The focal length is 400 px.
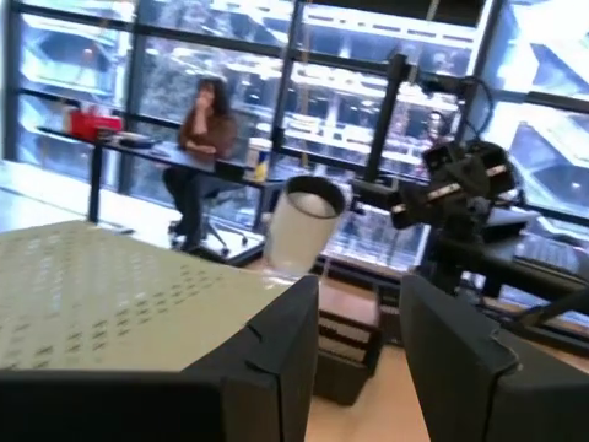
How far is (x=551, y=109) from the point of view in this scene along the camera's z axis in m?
2.935

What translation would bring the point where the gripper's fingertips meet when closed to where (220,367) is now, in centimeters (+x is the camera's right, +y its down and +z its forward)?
(-2.9, 0.2, -4.8)

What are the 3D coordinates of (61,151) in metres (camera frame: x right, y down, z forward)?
(-2.395, -0.716, 4.254)

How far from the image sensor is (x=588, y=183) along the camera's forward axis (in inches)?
115.99

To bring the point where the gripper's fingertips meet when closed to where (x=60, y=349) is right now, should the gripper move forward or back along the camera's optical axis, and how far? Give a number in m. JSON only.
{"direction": "forward", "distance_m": 0.088}

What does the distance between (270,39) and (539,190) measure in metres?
2.627

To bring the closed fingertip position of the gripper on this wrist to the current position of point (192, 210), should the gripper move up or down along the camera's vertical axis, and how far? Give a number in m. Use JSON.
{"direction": "up", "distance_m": 0.096}

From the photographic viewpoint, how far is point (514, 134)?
3048mm

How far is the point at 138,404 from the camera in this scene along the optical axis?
0.120 ft

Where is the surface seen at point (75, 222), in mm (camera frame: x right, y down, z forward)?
(-195, 2, 367)

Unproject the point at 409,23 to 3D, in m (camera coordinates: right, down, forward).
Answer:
(0.943, -1.616, 3.198)

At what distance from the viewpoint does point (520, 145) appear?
304.7 cm

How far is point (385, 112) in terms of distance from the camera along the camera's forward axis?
1.241m

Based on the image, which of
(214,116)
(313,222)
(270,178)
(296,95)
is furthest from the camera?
(296,95)

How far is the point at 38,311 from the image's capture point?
0.225 metres

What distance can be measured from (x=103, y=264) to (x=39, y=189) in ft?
13.221

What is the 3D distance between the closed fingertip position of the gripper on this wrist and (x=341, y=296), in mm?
618

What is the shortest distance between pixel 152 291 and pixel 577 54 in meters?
3.584

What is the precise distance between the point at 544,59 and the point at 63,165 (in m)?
4.558

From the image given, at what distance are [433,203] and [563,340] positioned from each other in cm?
36.6

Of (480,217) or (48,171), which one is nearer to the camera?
(480,217)

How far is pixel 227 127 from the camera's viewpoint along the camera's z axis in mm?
2933

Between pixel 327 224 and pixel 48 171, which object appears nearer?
pixel 327 224

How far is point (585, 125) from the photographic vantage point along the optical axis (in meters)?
2.881

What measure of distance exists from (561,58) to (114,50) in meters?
3.973

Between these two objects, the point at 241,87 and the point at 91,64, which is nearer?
the point at 241,87

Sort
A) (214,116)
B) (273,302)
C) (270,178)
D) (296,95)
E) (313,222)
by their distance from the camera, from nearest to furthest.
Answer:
(273,302) → (313,222) → (270,178) → (214,116) → (296,95)
